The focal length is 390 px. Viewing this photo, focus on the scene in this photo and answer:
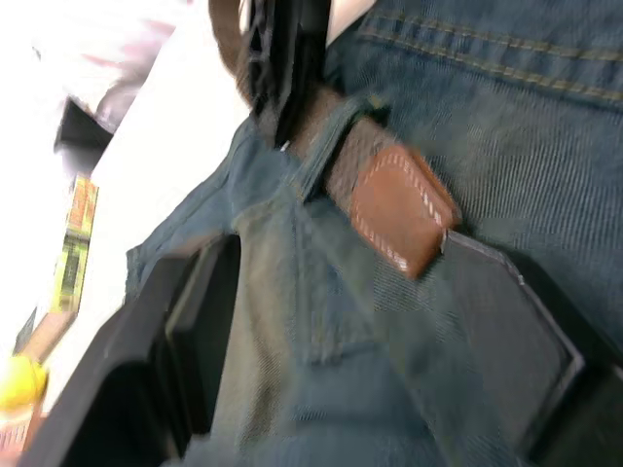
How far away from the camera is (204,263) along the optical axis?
0.249ft

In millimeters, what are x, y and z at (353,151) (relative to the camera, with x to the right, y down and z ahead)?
(16, -32, 147)

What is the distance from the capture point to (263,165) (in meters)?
0.221

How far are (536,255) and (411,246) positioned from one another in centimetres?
3.4

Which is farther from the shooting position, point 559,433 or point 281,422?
point 281,422

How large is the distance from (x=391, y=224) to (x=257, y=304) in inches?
3.19

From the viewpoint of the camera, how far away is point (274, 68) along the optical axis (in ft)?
0.577

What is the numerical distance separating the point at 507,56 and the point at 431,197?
0.053 meters

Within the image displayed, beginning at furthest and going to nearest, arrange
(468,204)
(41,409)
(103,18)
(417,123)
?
(103,18) → (41,409) → (417,123) → (468,204)

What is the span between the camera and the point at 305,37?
0.541ft

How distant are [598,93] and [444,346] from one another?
78 mm

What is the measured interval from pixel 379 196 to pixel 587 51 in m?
0.070

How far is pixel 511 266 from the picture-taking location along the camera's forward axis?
7.2cm

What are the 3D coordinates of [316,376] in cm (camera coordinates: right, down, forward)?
(0.2, 5.1, 13.5)

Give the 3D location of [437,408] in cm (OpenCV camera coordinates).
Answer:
(3.4, 4.6, 10.1)

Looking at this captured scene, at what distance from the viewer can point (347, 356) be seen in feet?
0.427

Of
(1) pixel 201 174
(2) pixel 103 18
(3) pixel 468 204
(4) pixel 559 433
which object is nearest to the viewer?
(4) pixel 559 433

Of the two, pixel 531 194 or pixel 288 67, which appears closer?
pixel 531 194

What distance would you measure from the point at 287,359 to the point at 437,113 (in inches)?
4.29

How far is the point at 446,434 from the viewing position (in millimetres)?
97

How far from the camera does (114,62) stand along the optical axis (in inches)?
28.10

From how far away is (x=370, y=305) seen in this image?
0.130 meters

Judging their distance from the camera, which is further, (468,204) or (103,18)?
(103,18)
